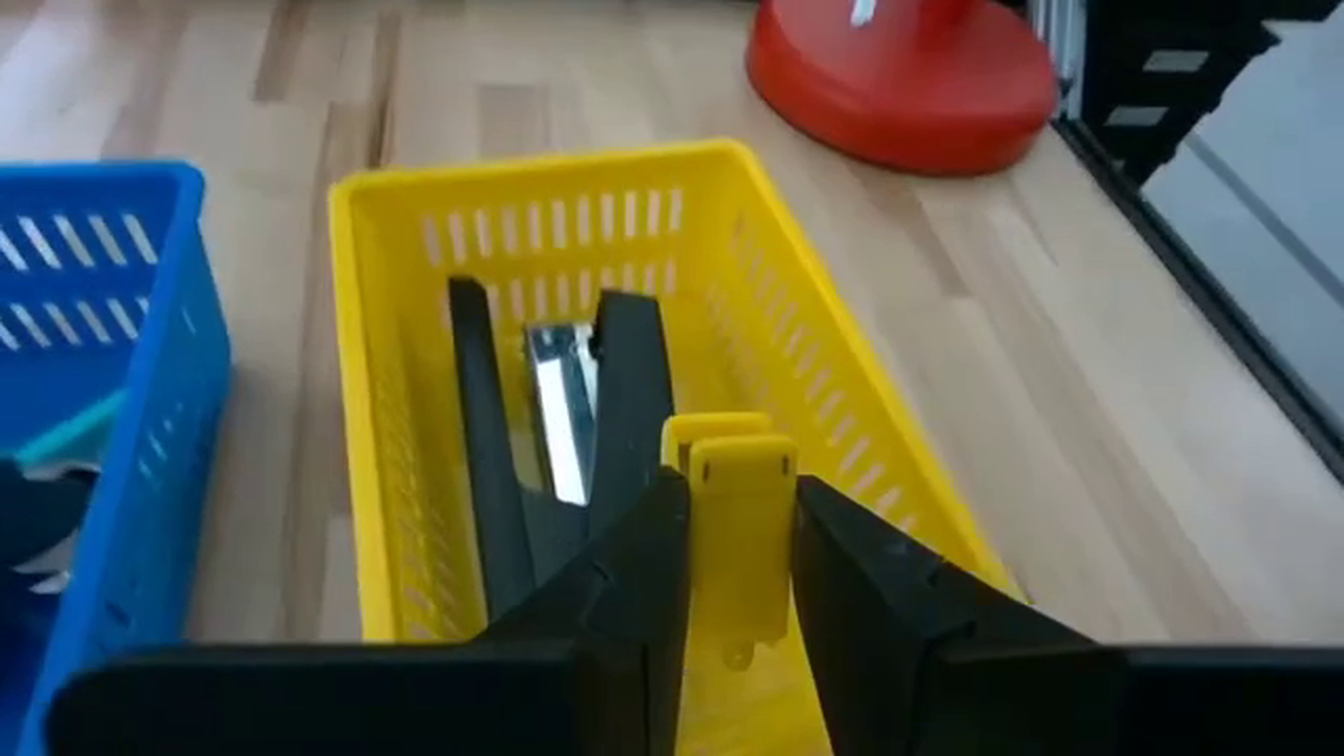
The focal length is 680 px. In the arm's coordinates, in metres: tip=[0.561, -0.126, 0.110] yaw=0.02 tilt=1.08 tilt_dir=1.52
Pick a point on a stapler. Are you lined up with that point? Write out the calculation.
Stapler: pixel (551, 454)
Spot straight below the gripper: (740, 503)
Gap right in the image ≈ -0.036 m
Gap up in the image ≈ 0.039 m
Image right, in the arm's axes = (cos(yaw), sin(yaw)) = (cos(0.02), sin(0.02)) = (1.000, 0.020)
Image up, in the arm's axes = (-sin(yaw), cos(yaw)) = (-0.020, 1.000)
Move = gap right · image right + gap up · image up = -0.036 · (1.000, 0.020) + 0.039 · (-0.020, 1.000) = (-0.037, 0.038) m
Target = tip + move = (0.561, -0.126) + (-0.037, 0.038) = (0.524, -0.088) m
Distance to move = √((-0.037)² + 0.038²) = 0.053 m
Lined up (within 0.02 m)? 0.053 ≥ 0.02, so no
